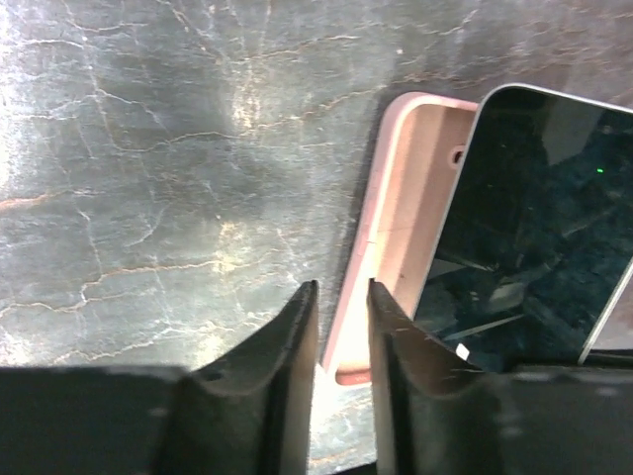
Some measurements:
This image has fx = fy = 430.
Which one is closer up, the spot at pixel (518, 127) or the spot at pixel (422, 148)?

The spot at pixel (518, 127).

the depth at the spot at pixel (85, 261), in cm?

Approximately 15.3 cm.

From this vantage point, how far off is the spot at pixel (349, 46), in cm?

Approximately 15.2 cm.

